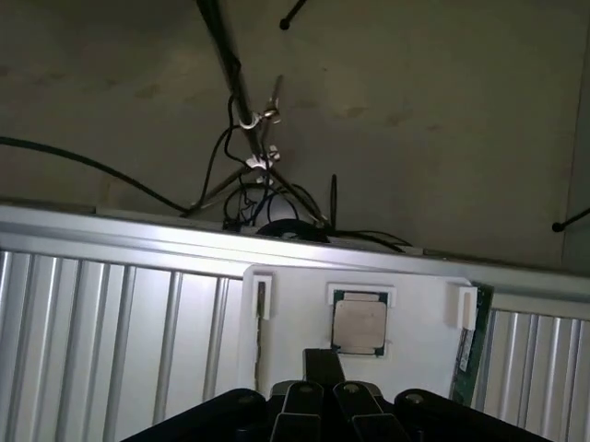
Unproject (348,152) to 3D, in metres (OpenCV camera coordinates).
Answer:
(0.179, -0.239, 1.187)

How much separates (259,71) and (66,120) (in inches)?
25.05

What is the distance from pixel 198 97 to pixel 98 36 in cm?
38.2

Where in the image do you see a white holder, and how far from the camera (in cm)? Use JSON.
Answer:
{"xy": [415, 314], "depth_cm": 30.8}

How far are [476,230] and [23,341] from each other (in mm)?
1226

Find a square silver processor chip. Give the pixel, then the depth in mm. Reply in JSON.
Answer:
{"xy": [359, 325], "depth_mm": 292}

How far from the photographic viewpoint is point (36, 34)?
1.154m

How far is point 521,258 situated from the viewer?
1.205 metres

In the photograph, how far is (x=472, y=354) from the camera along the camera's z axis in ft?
0.951

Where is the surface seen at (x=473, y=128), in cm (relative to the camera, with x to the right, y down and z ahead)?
(60.5, -32.8, 121.8)

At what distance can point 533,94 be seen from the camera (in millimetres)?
1240

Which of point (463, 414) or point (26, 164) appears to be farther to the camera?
point (26, 164)

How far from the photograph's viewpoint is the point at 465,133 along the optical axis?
3.986ft

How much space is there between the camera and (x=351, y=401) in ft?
0.333

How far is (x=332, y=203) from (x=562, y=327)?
866 millimetres

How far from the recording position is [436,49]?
4.018ft

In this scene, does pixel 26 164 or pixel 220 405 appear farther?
pixel 26 164

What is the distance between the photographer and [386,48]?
47.79 inches

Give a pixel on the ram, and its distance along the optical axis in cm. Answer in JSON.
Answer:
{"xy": [467, 347], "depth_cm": 29.8}

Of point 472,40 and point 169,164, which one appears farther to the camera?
point 472,40
